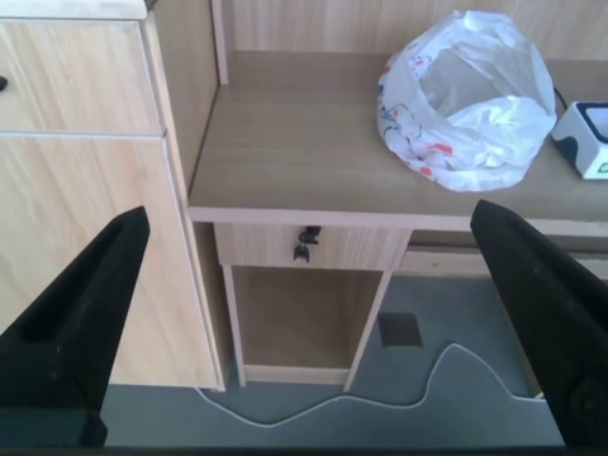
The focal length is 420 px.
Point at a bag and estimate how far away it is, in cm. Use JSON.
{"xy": [468, 82], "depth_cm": 65.2}
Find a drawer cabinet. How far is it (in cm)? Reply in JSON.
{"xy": [17, 190], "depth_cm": 51.0}
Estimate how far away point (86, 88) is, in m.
0.405
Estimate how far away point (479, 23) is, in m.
0.609
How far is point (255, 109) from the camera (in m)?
0.652
